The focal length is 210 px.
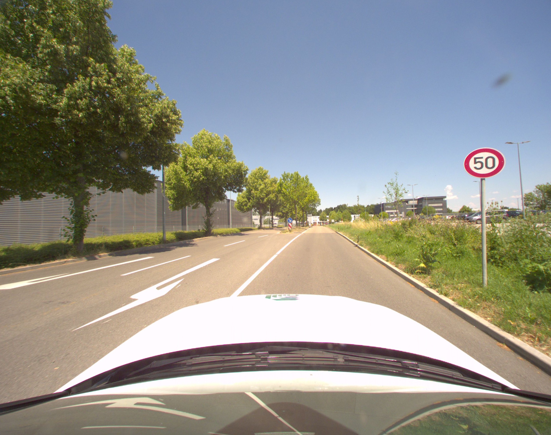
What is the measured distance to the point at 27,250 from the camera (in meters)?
10.0

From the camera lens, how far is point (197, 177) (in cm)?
1506

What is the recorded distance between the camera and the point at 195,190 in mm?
16608

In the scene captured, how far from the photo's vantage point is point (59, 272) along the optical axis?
5.81 meters

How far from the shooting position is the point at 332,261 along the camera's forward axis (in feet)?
24.3

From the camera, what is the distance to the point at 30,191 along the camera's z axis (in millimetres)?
9146

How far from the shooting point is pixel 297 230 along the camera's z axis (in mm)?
28244

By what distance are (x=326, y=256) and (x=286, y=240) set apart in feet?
19.7

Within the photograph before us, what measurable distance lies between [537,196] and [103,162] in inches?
3528

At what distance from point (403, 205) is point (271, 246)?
1100cm

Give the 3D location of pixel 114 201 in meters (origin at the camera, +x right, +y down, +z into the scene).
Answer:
(-18.46, -1.66, 23.12)

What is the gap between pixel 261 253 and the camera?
8561 mm

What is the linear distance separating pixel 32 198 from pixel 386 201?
21.2m

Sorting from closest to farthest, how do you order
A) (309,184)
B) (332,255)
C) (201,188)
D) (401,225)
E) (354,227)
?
(332,255) → (401,225) → (201,188) → (354,227) → (309,184)

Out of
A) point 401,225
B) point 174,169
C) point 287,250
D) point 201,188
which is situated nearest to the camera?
point 287,250

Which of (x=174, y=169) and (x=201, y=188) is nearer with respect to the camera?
(x=174, y=169)

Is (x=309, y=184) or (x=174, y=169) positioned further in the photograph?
(x=309, y=184)

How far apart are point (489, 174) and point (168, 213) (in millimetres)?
32655

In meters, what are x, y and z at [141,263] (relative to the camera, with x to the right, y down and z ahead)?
(-4.78, 1.60, 7.15)

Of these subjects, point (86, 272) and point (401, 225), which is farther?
point (401, 225)

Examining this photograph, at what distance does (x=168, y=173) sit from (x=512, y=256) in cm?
1794

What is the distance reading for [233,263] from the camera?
678 centimetres

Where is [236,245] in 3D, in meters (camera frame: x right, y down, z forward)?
(-2.39, 1.59, 11.42)
